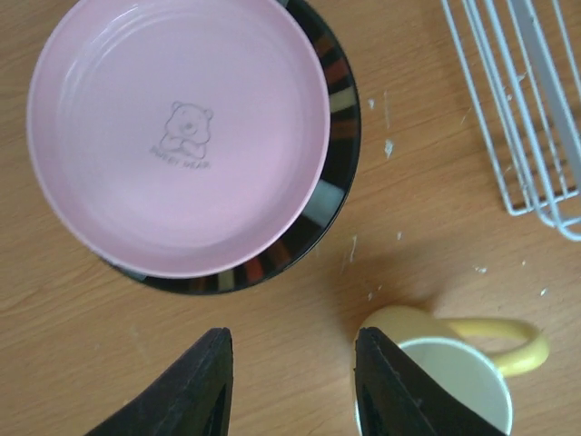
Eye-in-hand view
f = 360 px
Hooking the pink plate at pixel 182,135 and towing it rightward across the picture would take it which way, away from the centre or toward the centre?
toward the centre
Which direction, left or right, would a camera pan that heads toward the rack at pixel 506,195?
right
